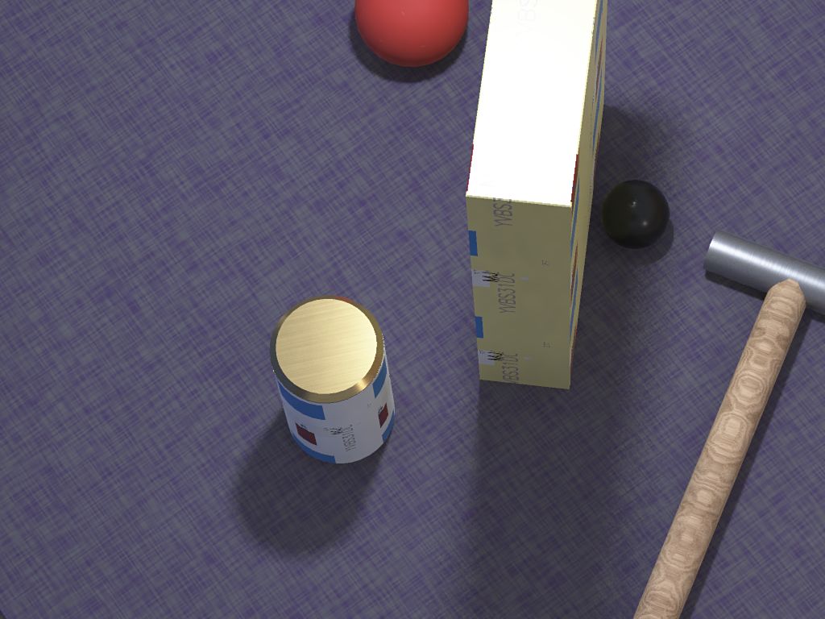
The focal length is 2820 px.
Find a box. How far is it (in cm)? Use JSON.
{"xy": [534, 184], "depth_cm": 146.7}
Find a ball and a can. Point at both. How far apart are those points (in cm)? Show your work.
Ball: at (635, 214), depth ≈ 172.4 cm
Can: at (333, 378), depth ≈ 161.0 cm
Gap across the image ≈ 20.6 cm
Depth gap = 172.4 - 161.0 = 11.4 cm
Straight-line distance = √(gap across the image² + depth gap²) = √(20.6² + 11.4²) = 23.5 cm
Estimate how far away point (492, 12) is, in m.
1.504
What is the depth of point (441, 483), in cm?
171.2
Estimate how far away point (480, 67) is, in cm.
181.0
